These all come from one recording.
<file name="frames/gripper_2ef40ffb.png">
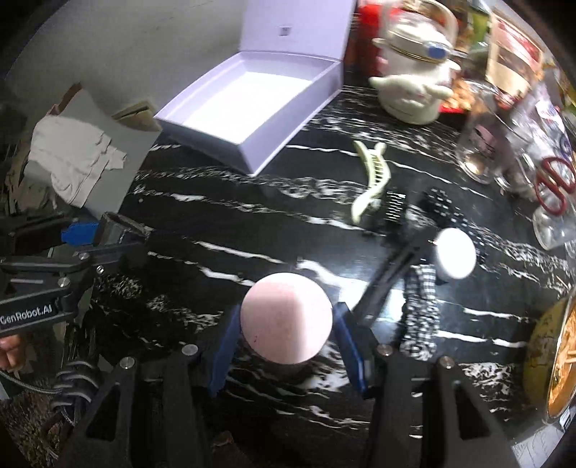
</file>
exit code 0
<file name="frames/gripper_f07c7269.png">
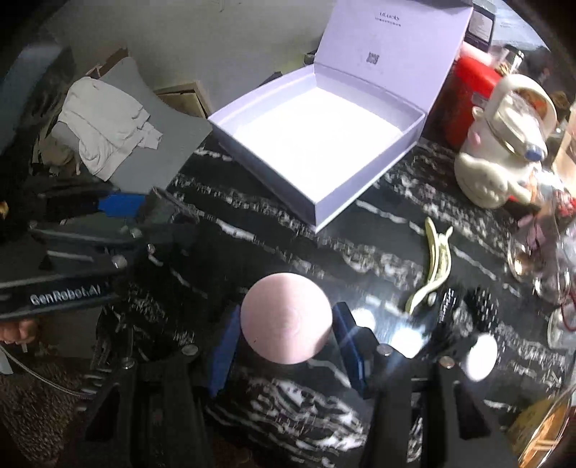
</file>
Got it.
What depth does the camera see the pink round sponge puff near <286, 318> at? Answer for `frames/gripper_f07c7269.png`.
Roughly 10.9 cm.

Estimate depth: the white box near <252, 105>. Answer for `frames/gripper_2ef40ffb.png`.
31.3 cm or so.

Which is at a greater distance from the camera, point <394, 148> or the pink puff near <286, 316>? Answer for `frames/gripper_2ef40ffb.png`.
That would be point <394, 148>.

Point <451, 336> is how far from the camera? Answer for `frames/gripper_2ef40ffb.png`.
Point <451, 336> sits about 16.7 cm away.

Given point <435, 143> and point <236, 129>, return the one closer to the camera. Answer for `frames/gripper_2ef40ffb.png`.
Point <435, 143> is closest.

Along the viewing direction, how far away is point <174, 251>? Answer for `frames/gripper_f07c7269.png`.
The camera is 27.1 cm from point <174, 251>.

